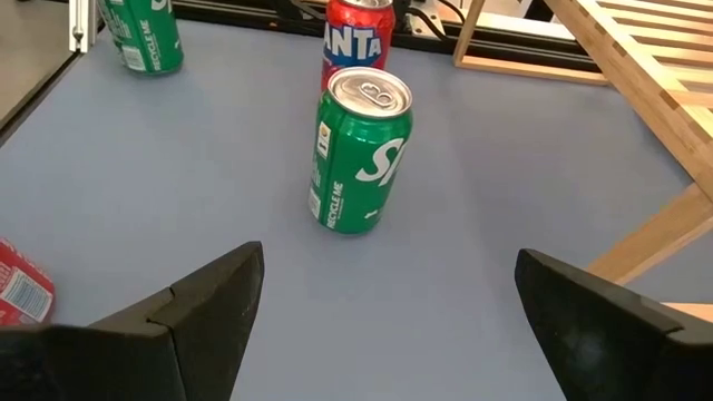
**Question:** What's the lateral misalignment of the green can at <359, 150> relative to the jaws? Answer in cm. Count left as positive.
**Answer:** +1.1

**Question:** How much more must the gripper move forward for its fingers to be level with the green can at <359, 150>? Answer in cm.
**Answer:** 13.0

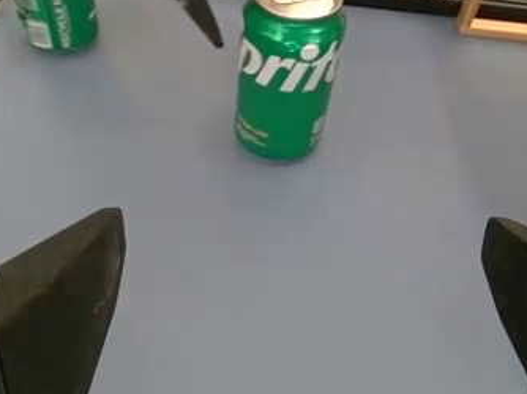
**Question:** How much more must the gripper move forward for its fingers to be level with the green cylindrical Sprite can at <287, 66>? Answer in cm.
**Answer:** 21.8

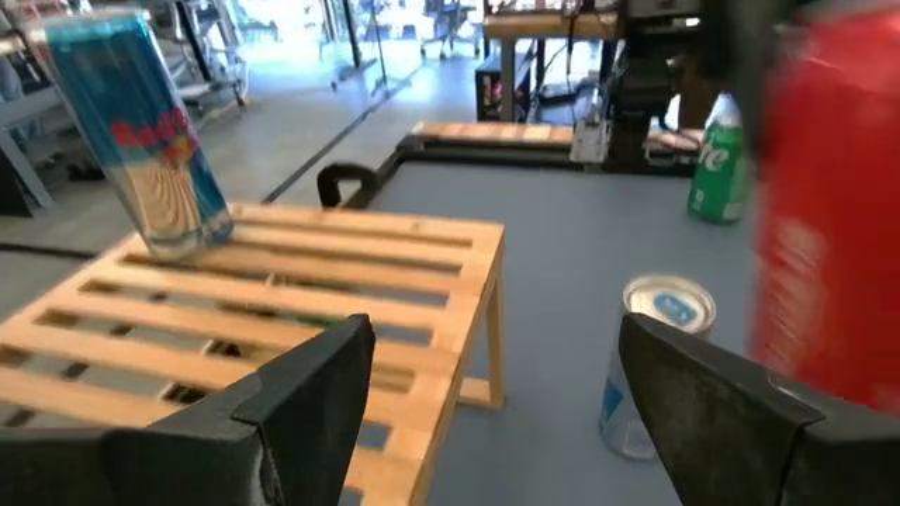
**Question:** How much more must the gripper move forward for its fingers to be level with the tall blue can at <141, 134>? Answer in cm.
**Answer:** 15.6

